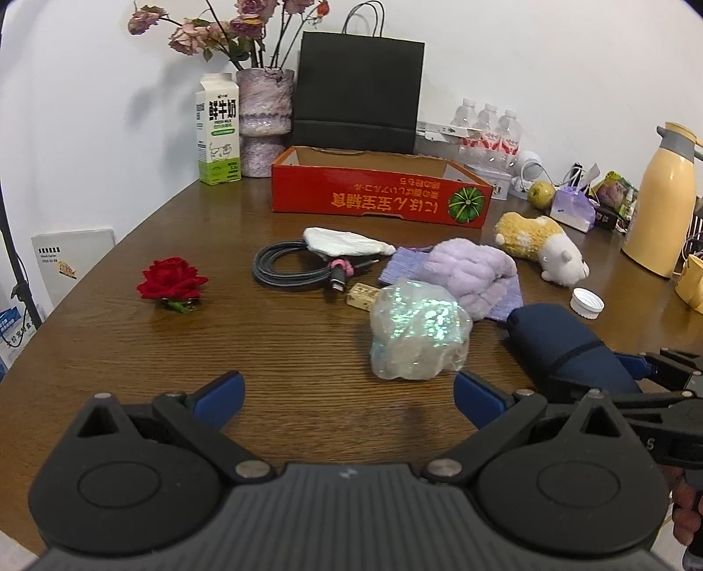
Operator: The point at (343, 135): more than 110 cm from the lens or not? Answer in JSON.
Robot: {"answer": false}
Operator: Could you estimate how far the point at (309, 300) is from the camera (centimetres)? Answer in JSON.
Robot: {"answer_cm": 28.0}
Operator: what depth is the point at (554, 413) at
I need it in centimetres. Answer in JSON.
Robot: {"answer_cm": 8.2}
